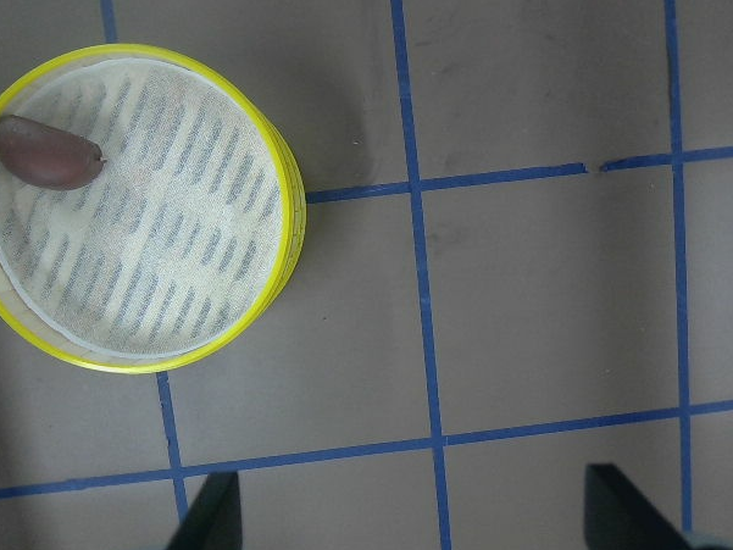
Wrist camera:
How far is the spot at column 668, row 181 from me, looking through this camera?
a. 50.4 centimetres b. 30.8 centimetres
a. 50.4 centimetres
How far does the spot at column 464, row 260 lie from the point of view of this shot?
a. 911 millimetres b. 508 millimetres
b. 508 millimetres
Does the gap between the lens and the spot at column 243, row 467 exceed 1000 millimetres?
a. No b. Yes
a. No
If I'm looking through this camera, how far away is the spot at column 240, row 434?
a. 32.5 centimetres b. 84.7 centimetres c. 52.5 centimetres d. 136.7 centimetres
c. 52.5 centimetres
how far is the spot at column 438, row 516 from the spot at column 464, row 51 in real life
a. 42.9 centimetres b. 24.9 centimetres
a. 42.9 centimetres
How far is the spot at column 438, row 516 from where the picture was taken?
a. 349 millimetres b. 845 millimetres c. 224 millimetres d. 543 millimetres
d. 543 millimetres
